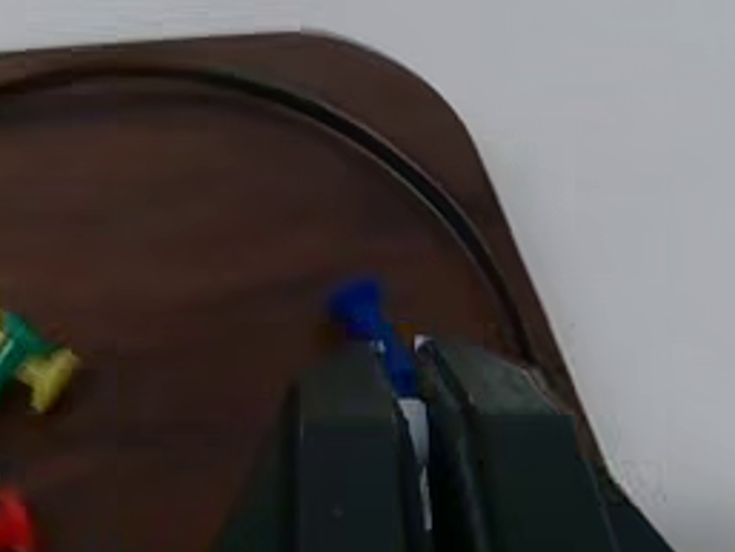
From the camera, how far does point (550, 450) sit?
0.242ft

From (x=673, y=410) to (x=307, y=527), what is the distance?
9.8 cm

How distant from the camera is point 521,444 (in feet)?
0.244

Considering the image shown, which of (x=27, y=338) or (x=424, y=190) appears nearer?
(x=27, y=338)

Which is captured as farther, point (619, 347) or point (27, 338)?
point (619, 347)

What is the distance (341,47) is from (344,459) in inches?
4.05

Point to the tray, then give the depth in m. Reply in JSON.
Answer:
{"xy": [213, 161], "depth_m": 0.147}

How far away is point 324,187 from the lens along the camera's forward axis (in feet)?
0.489

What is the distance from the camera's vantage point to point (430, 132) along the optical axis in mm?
157

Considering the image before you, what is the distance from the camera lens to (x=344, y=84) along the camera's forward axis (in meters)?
0.160

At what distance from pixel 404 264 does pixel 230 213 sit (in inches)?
0.92

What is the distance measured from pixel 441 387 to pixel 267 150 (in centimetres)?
7.3

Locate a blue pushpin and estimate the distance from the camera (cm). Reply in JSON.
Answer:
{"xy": [370, 318], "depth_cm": 13.9}

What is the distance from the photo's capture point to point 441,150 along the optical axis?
0.156 m

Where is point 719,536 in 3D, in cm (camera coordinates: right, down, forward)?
(4.4, 3.3, 14.3)

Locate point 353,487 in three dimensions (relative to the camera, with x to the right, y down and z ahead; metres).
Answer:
(-0.001, 0.013, 0.069)

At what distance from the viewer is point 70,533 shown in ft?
0.395

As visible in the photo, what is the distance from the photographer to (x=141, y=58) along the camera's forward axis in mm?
153
